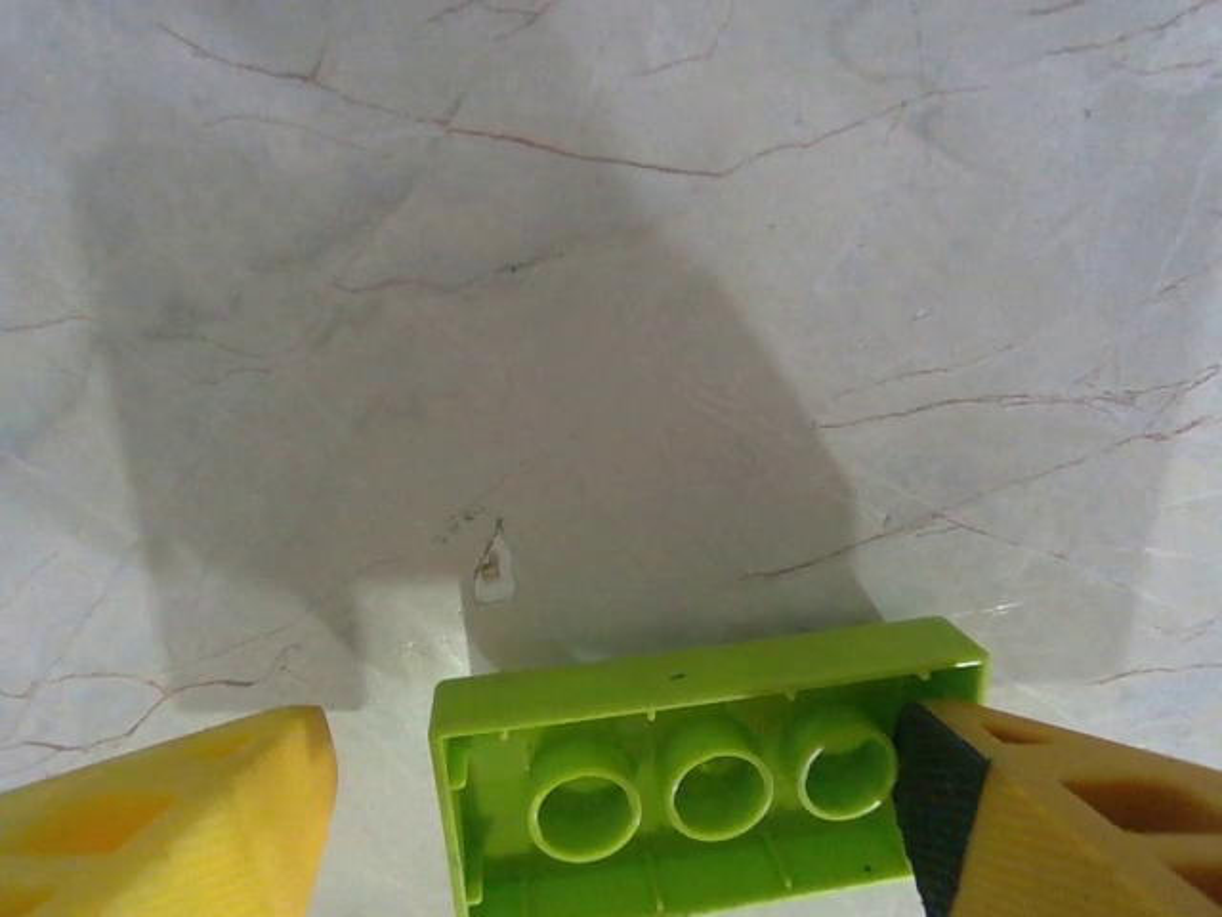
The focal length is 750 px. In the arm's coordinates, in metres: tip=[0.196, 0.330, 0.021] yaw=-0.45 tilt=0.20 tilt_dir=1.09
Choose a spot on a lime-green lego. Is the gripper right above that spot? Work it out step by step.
Lime-green lego: at (711, 778)
Spot straight below the gripper: (614, 744)
Gap right in the image ≈ 0.011 m
Gap up in the image ≈ -0.002 m
Image right, in the arm's axes = (cos(yaw), sin(yaw)) = (cos(-0.45), sin(-0.45)) = (0.900, -0.435)
Image up, in the arm's axes = (-sin(yaw), cos(yaw)) = (0.435, 0.900)
Move = gap right × image right + gap up × image up = 0.011 × (0.900, -0.435) + (-0.002) × (0.435, 0.900) = (0.009, -0.007) m
Target = tip + move = (0.196, 0.330) + (0.009, -0.007) = (0.205, 0.323) m
Length of the move = √(0.009² + (-0.007)²) = 0.011 m
Lined up (within 0.02 m)? 0.011 < 0.02, so yes
